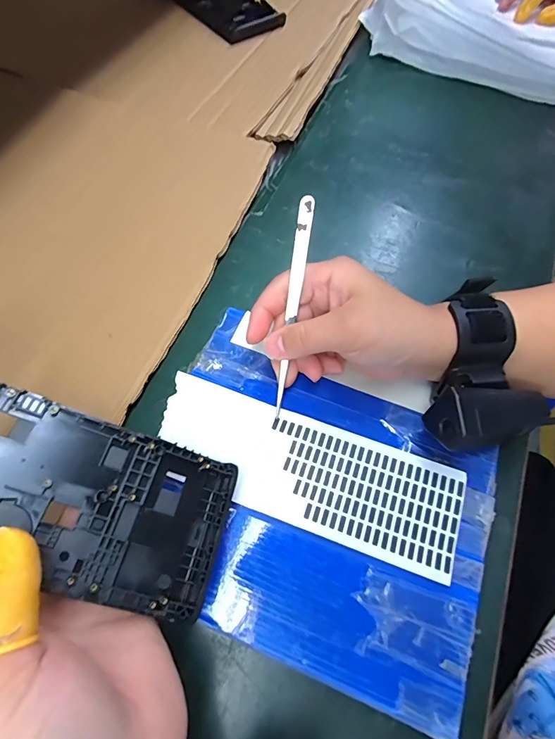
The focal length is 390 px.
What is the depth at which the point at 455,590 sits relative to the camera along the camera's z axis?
217 mm

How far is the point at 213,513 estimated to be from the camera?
0.205 m

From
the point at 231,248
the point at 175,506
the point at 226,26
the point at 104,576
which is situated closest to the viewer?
the point at 104,576

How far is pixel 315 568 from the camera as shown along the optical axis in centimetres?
22.1

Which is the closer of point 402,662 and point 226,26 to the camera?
point 402,662

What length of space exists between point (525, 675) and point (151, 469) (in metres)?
0.248

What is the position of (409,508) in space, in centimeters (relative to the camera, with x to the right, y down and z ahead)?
(7.9, 8.3, 23.4)

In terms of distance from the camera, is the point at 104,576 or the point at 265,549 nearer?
the point at 104,576

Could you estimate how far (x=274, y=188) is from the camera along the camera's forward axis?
14.33 inches

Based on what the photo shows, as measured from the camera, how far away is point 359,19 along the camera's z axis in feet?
1.540

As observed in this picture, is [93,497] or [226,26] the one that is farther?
[226,26]

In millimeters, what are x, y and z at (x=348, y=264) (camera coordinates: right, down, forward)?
(43, -62, 235)

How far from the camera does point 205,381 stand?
26.3cm

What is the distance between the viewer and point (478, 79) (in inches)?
17.90

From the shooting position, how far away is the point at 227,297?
0.308 m

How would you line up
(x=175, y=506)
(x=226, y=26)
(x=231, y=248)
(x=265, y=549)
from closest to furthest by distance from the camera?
(x=175, y=506) → (x=265, y=549) → (x=231, y=248) → (x=226, y=26)

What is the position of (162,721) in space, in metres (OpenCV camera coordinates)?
(-0.042, 0.128, 0.143)

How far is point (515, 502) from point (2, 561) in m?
0.272

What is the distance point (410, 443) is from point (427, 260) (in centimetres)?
17.0

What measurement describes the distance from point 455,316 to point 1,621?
0.820 feet

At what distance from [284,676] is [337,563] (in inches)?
2.44

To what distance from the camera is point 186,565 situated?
0.191 meters

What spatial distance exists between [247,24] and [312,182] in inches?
9.83
